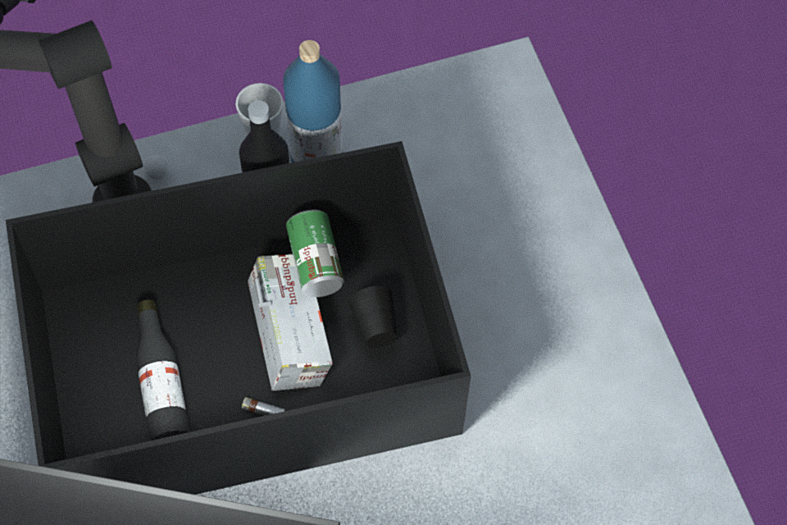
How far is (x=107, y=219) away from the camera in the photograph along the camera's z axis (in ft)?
7.057

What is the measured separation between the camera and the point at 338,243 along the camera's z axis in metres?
2.337

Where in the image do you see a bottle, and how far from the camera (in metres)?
(312, 105), 2.197 metres

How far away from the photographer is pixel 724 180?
3.417 meters

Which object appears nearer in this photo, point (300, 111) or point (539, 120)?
point (300, 111)

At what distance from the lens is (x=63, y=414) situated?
218.9cm

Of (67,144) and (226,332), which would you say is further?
(67,144)

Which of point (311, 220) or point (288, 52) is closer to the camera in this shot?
point (311, 220)

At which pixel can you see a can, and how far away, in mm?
[315,253], 2170 mm

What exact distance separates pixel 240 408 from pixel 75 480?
0.572m

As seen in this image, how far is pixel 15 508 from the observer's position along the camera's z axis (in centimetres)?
178.7

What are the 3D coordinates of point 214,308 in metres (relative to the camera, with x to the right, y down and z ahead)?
(-0.285, 0.074, 2.277)

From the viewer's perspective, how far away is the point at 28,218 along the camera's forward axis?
6.897ft

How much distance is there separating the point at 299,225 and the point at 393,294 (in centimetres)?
20.7

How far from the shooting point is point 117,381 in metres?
2.216

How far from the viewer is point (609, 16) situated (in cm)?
364.7

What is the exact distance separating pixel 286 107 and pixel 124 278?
1.253ft

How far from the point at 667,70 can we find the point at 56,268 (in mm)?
1864

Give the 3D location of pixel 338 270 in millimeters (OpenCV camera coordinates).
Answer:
(-83, 12, 2176)
